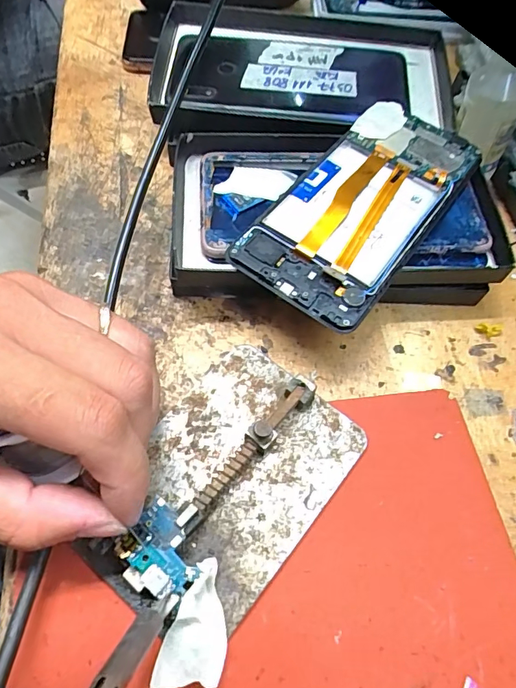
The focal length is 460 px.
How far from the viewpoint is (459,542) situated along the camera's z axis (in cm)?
19.8

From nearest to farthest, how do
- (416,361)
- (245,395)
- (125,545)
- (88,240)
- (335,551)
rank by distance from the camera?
(125,545)
(335,551)
(245,395)
(416,361)
(88,240)

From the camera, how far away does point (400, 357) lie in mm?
246

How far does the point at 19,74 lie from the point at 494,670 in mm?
694

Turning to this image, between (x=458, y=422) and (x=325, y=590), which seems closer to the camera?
(x=325, y=590)

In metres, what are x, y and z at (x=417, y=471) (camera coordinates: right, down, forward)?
(0.073, 0.058, 0.212)

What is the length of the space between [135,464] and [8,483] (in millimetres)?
44

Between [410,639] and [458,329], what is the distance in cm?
15.2

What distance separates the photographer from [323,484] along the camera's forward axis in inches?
8.03

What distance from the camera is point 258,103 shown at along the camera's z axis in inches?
11.39

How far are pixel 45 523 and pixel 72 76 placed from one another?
326 millimetres

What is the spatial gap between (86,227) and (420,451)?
0.730 feet

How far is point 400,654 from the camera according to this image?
0.178m

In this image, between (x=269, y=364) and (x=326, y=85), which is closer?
(x=269, y=364)

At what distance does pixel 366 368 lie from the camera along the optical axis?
24.2cm

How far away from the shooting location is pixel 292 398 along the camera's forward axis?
214mm

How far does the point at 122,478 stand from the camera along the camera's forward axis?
0.147 meters

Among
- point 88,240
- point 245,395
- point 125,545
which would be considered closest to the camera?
point 125,545

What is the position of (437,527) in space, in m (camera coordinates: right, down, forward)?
(0.078, 0.080, 0.201)

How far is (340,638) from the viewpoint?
180 millimetres

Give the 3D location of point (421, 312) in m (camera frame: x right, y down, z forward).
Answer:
(0.091, -0.018, 0.258)

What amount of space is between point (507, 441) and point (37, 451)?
0.210 meters

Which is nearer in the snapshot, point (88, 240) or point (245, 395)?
point (245, 395)
